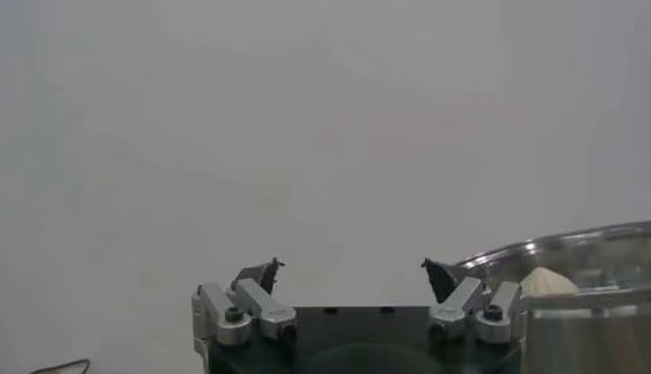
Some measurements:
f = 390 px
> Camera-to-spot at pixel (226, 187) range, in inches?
26.8 inches.
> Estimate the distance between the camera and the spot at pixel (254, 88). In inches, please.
27.0 inches.
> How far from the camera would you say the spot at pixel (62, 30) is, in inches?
26.7 inches.
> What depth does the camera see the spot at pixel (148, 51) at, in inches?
26.9 inches.
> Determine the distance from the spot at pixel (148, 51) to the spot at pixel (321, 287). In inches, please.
20.1 inches.
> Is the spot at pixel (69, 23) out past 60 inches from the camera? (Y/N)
N.
